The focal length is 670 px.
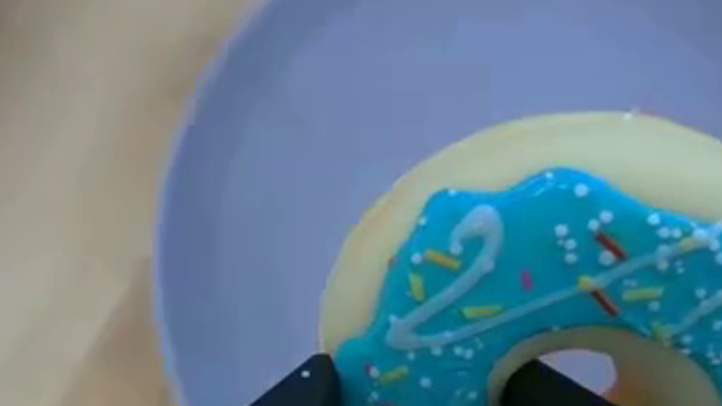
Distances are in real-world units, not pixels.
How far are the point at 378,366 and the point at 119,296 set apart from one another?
5.25 inches

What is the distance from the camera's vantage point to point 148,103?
211 mm

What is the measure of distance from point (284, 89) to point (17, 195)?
94 millimetres

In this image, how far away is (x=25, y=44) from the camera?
21.8 cm

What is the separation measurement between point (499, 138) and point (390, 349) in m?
0.033

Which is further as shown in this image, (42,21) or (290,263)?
(42,21)

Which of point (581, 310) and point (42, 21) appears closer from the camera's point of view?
point (581, 310)

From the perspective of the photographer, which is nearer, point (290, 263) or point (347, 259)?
point (347, 259)

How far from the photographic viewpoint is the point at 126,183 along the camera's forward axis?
0.207m

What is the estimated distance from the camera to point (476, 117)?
0.197 metres

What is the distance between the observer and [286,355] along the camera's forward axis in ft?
0.595

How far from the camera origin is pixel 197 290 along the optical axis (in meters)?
0.176

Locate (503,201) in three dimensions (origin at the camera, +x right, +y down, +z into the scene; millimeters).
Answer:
(18, 0, 85)

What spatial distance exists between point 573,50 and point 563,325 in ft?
0.428

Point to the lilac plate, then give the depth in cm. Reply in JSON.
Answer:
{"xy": [321, 142], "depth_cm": 19.3}

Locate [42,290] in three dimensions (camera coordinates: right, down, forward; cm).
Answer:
(-9.8, 2.7, 20.3)

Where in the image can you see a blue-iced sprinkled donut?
(606, 357)

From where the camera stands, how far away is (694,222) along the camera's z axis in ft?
0.269

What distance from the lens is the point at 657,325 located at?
0.277ft
